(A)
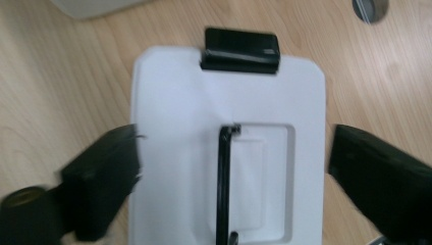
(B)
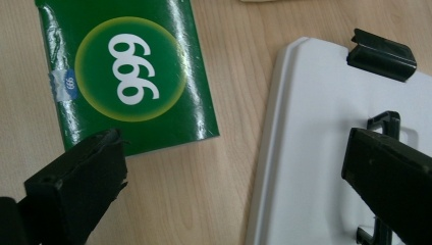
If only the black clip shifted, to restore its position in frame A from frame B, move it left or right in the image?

left

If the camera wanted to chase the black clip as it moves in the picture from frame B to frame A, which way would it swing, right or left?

left

